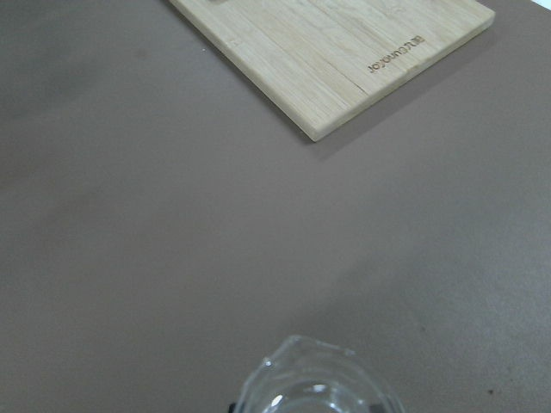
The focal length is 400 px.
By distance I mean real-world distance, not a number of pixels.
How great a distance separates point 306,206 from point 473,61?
234 mm

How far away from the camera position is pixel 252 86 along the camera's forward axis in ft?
1.326

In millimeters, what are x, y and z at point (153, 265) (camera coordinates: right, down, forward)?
(-98, 48, 318)

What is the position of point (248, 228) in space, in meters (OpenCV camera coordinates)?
(-0.023, 0.019, 0.328)

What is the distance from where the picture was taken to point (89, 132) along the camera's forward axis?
39.0cm

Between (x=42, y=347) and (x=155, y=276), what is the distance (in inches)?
3.69

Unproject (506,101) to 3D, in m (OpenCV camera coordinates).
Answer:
(0.214, -0.096, 0.370)

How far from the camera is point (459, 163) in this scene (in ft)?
1.121

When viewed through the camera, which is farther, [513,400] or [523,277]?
[523,277]

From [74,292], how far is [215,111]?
0.671 feet

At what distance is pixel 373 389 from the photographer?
0.264m

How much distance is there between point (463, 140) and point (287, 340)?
0.757 feet

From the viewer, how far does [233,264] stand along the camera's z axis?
313 millimetres

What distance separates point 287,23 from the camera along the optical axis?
1.378ft

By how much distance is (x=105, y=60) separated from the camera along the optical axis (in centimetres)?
43.9

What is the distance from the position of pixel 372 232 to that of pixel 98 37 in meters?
0.384

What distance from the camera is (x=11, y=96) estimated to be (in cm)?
42.3

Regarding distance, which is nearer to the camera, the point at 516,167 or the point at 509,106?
the point at 516,167

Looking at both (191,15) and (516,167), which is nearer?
(516,167)

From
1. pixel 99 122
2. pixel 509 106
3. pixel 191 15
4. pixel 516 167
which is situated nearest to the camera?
pixel 516 167

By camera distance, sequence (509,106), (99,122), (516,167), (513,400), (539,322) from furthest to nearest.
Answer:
1. (99,122)
2. (509,106)
3. (516,167)
4. (539,322)
5. (513,400)

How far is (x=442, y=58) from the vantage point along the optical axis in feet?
1.305

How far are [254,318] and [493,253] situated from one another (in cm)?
18.7
